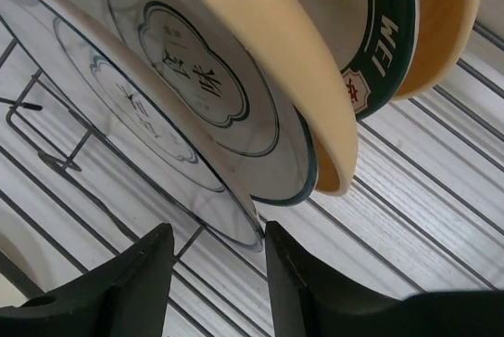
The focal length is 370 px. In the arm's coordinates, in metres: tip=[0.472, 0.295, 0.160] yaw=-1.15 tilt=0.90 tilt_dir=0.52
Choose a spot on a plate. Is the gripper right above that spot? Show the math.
Plate: at (150, 8)
Where the gripper would land: (247, 210)
Offset right in the image ≈ -0.033 m
Offset up in the image ≈ 0.100 m
Image right, in the arm's axes = (cos(yaw), sin(yaw)) = (cos(-1.15), sin(-1.15)) = (0.408, -0.913)
Image up, in the arm's axes = (-sin(yaw), cos(yaw)) = (0.913, 0.408)
Move = offset right × image right + offset up × image up = -0.033 × (0.408, -0.913) + 0.100 × (0.913, 0.408) = (0.078, 0.071) m
Goal = tip + move = (0.472, 0.295) + (0.078, 0.071) = (0.550, 0.366) m
Distance to move = √(0.078² + 0.071²) = 0.105 m
Lined up (within 0.02 m)? 0.105 ≥ 0.02, so no
